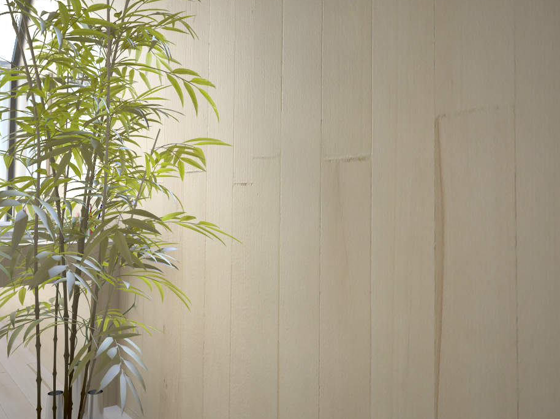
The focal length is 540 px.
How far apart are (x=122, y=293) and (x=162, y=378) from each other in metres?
0.54

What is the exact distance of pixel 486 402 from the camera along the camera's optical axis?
106 cm

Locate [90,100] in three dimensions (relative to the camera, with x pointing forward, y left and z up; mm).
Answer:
(1586, 561, 324)

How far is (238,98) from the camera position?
5.82 ft

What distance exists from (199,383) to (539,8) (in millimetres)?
1608

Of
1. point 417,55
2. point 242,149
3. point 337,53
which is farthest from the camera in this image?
point 242,149

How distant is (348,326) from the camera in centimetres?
136

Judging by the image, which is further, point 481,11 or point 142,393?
point 142,393

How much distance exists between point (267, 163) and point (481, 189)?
0.73 metres

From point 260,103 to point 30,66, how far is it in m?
0.67

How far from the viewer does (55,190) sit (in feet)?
4.60

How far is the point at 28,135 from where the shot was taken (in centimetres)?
144

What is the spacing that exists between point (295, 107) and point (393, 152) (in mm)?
400

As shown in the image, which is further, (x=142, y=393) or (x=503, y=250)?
(x=142, y=393)

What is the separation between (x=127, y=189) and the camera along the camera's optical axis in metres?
1.59

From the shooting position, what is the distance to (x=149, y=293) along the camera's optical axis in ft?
7.70

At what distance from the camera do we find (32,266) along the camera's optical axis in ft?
7.84

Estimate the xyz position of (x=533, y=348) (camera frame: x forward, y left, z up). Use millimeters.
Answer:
(985, -451, -247)

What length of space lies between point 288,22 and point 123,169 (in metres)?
0.63

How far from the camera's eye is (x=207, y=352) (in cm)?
194

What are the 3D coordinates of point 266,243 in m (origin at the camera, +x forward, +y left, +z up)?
(1.65, 0.04, -0.10)

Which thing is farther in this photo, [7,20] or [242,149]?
[7,20]

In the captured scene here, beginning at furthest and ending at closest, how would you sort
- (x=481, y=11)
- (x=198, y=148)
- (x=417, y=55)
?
(x=198, y=148), (x=417, y=55), (x=481, y=11)
